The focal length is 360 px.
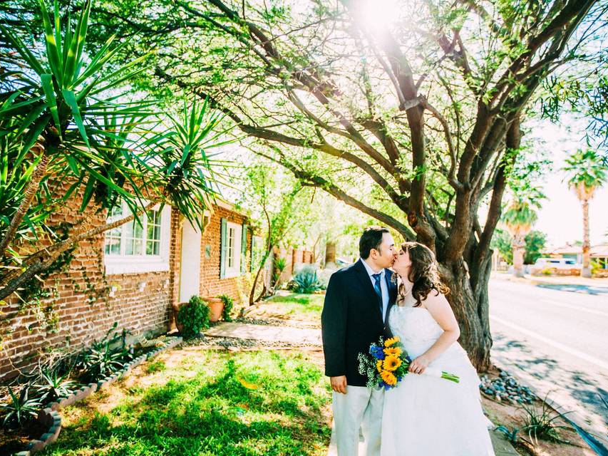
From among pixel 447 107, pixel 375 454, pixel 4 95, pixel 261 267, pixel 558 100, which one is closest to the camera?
pixel 4 95

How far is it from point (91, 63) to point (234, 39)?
126 inches

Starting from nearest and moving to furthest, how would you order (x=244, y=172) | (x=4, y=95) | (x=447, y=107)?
(x=4, y=95), (x=447, y=107), (x=244, y=172)

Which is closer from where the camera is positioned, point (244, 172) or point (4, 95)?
point (4, 95)

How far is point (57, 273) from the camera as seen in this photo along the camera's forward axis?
4.74 m

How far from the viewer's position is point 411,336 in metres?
3.10

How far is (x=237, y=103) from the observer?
23.6ft

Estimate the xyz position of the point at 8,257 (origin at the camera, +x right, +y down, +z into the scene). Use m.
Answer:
(-3.00, 0.30, 3.69)

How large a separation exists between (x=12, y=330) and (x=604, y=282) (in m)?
38.3

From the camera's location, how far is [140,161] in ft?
8.63

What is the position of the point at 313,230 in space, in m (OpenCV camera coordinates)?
(0.72, 0.18, 26.49)

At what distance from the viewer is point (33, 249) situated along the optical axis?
4.41 m

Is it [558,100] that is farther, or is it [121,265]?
[121,265]

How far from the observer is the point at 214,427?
3.94m

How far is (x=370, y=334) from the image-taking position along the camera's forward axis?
2980mm

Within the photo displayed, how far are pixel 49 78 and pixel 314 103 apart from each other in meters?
5.15

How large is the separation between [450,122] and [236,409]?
6803mm

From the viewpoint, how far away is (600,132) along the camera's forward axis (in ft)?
12.7

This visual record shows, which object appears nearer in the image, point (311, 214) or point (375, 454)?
point (375, 454)

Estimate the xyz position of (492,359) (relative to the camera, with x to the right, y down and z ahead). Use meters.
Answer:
(4.08, 2.85, 7.90)

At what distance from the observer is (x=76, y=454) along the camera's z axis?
3219mm

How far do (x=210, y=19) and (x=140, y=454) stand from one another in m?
5.07

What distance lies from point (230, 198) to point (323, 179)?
5548 millimetres
